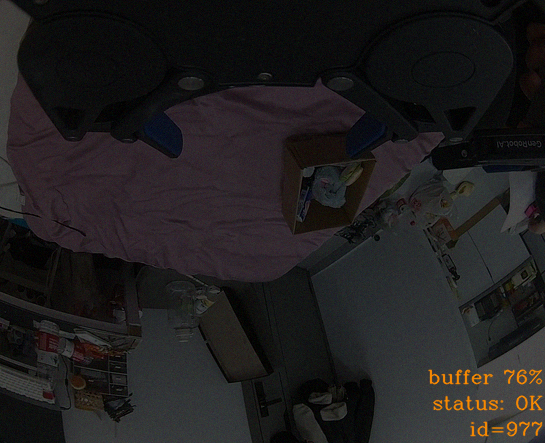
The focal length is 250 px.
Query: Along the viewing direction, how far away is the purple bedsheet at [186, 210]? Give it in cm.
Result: It's roughly 58.5 cm from the lens.
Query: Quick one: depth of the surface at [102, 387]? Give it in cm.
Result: It's about 64.4 cm away.
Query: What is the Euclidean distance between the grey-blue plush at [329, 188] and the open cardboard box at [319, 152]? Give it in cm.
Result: 11.8 cm or so.
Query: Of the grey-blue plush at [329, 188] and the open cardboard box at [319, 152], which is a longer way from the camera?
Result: The grey-blue plush.
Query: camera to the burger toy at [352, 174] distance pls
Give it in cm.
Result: Its depth is about 47.9 cm.
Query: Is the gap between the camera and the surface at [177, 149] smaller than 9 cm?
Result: No
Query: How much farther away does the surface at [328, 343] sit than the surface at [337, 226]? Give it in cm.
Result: Just about 112.9 cm.
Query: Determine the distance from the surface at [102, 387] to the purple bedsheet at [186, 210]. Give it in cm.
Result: I'd say 77.5 cm.
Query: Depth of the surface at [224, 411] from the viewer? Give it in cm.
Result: It's 100.1 cm away.
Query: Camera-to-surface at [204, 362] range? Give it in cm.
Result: Looks like 112.4 cm.
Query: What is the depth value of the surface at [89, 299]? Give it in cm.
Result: Its depth is about 81.0 cm.
